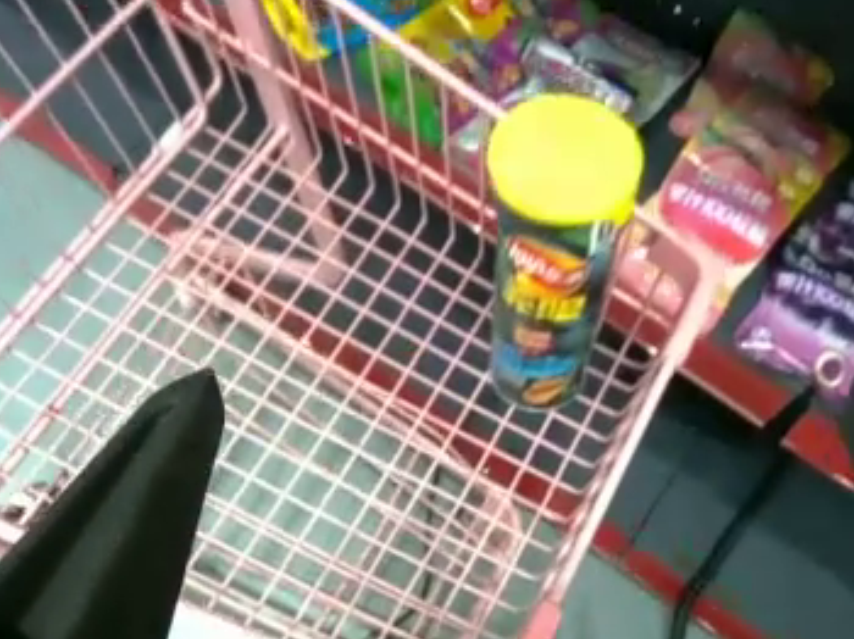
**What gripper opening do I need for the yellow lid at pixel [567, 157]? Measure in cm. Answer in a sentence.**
A gripper closing on the yellow lid at pixel [567, 157] needs an opening of about 7.0 centimeters.

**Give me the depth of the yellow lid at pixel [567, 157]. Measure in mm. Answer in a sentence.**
Along the camera's viewing axis, the yellow lid at pixel [567, 157] is 357 millimeters out.

